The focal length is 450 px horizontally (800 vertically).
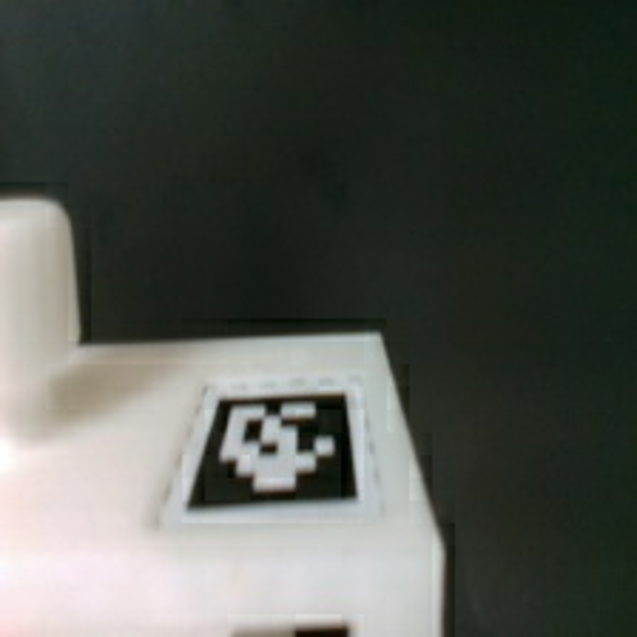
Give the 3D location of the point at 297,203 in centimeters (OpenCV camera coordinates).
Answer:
(-0.8, -1.8, 13.3)

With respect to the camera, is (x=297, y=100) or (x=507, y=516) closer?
(x=297, y=100)

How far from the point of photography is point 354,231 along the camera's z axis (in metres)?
0.14

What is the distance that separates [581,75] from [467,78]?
0.110 feet

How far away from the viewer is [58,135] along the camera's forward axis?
4.99 inches

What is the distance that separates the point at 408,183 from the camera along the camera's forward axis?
134mm

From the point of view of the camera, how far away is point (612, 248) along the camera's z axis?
5.52 inches

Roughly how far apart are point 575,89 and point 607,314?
0.138 feet

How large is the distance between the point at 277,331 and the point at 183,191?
3.6cm

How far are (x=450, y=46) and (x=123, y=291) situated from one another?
4.09 inches

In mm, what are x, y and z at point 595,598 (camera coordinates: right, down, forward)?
(97, 57, 161)

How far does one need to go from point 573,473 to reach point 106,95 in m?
0.16

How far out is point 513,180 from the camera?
0.14m

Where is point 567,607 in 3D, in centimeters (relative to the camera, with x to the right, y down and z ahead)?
(8.7, 5.9, 16.0)

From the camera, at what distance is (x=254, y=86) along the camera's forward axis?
0.13 metres

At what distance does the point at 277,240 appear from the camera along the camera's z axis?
5.30 inches

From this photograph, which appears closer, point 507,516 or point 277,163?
point 277,163

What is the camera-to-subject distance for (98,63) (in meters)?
0.12

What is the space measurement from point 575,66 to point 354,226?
0.07m

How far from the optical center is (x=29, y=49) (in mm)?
123
